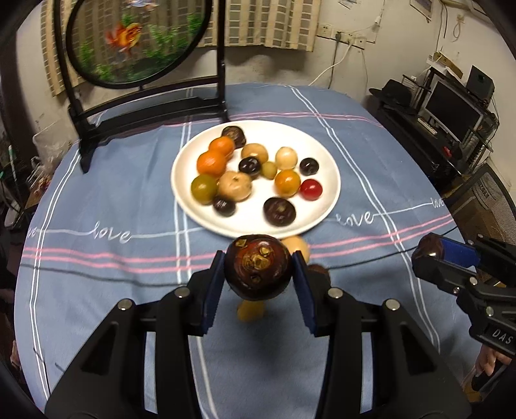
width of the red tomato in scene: 3.1cm.
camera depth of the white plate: 26.3cm.
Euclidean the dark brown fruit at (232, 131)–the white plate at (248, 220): 17.4cm.
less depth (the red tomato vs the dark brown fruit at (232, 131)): The red tomato.
